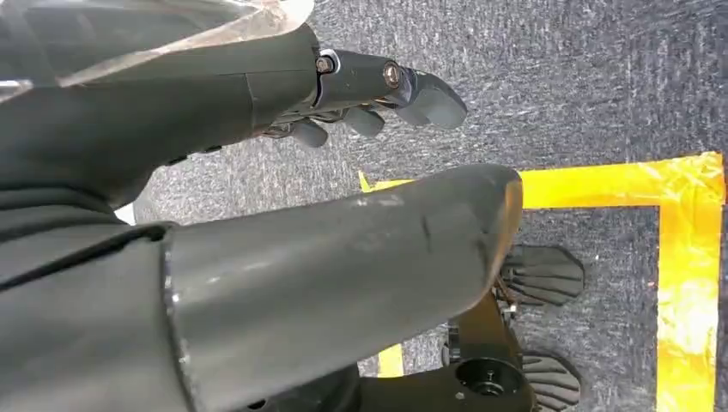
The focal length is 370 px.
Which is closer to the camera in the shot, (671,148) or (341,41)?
(671,148)

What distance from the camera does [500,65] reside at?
0.624 meters

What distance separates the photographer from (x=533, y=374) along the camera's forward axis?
0.634m

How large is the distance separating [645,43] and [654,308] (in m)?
0.376

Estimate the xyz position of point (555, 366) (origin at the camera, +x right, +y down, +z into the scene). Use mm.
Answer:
(320, 263, 613)

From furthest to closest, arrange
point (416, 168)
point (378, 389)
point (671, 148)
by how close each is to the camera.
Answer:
1. point (416, 168)
2. point (671, 148)
3. point (378, 389)

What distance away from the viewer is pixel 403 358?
32.07 inches

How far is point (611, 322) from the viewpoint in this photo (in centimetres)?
56.8

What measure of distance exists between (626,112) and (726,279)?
25.7 centimetres

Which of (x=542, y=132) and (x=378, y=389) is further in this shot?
(x=542, y=132)

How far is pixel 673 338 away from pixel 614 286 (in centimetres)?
9.8

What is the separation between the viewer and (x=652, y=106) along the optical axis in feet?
1.681

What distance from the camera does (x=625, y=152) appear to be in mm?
537

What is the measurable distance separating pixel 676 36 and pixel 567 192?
0.244 metres

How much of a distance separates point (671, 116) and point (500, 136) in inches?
9.04

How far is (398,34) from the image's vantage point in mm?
731

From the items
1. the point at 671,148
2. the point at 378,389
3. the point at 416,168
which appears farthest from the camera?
the point at 416,168

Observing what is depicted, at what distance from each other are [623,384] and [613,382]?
13 mm

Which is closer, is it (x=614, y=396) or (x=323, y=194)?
(x=614, y=396)

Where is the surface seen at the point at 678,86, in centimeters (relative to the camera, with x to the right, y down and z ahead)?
(42.4, -16.4, 49.5)

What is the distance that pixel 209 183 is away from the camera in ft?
3.805

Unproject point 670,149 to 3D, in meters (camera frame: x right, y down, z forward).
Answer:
(0.422, -0.081, 0.507)

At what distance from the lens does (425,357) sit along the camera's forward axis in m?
0.784
